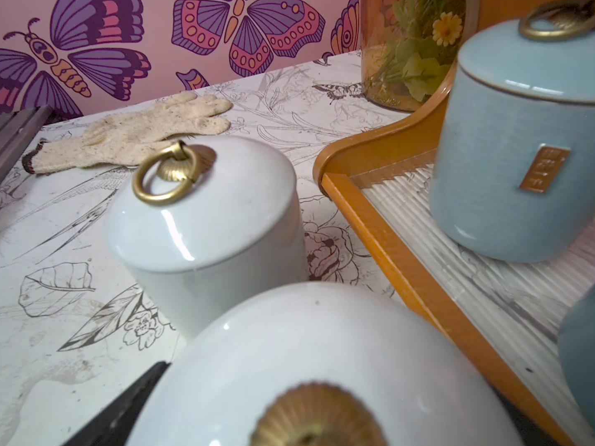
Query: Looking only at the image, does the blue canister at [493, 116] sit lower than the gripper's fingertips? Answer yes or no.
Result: No.
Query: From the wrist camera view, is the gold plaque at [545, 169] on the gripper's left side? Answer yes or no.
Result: No.
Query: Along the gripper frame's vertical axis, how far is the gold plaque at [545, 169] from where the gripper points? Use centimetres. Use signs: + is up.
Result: 5.5
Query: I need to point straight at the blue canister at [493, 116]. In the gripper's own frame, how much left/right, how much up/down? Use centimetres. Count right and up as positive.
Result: 7.5, 7.2
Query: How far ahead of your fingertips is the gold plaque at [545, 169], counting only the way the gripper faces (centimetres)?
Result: 4.5
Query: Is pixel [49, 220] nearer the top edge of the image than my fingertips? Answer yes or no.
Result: Yes.
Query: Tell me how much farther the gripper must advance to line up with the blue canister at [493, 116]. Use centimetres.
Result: 5.8
